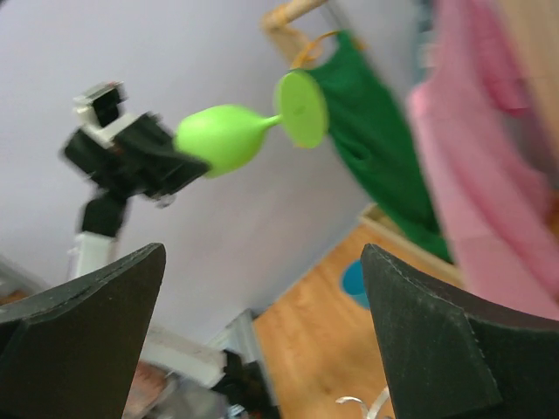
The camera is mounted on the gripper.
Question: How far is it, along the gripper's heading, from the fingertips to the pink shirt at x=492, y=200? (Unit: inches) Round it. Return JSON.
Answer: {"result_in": 6}

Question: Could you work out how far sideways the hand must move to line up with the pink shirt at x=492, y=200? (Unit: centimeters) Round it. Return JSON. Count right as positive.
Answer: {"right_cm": 23}

